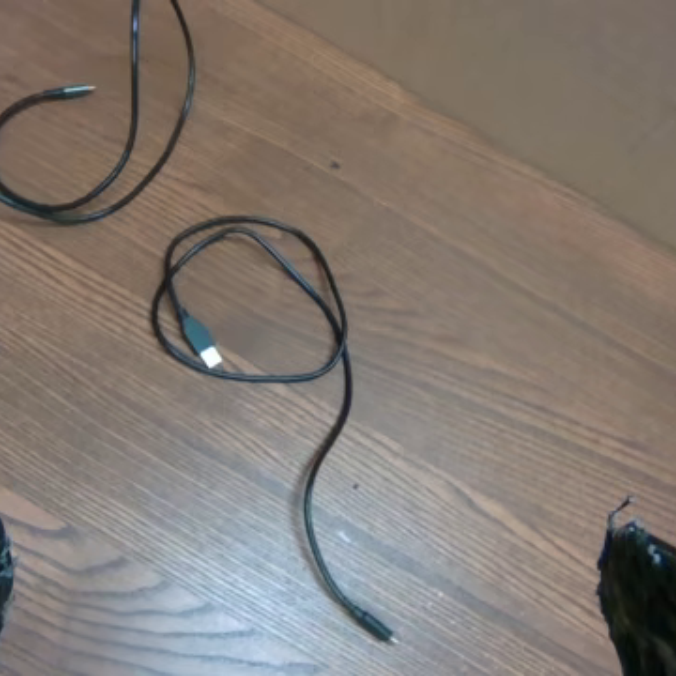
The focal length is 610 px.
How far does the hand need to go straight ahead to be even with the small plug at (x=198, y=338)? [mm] Approximately 337 mm.
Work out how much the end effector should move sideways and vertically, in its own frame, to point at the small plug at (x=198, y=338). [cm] Left by 9 cm and down by 13 cm.
